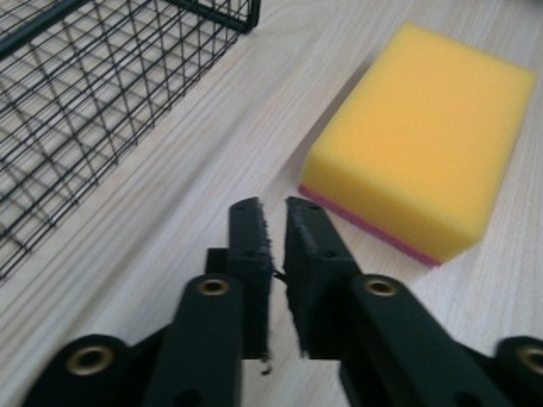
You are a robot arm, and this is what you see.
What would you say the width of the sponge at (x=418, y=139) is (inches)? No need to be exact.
about 3 in
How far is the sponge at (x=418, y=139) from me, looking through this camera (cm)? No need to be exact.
about 15 cm
